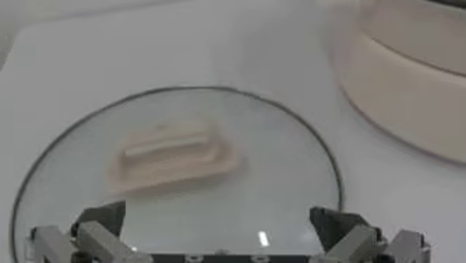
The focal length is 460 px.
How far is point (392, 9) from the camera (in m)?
0.349
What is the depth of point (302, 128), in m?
0.429
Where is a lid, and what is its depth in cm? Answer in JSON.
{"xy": [218, 167], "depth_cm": 37.2}
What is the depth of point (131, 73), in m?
0.542
